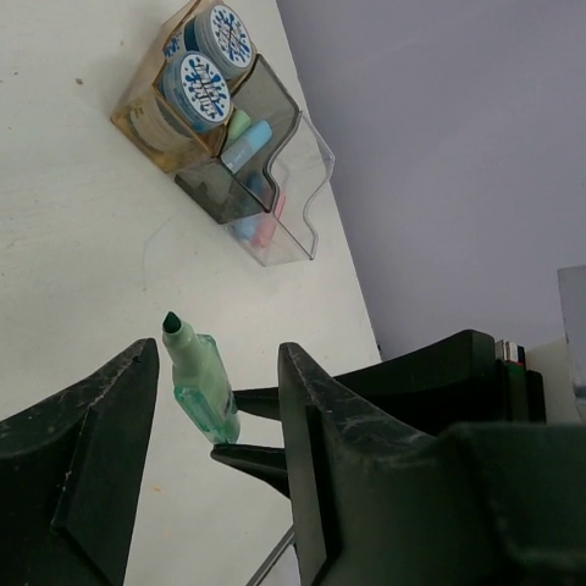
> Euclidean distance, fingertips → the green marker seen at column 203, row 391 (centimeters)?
3.2
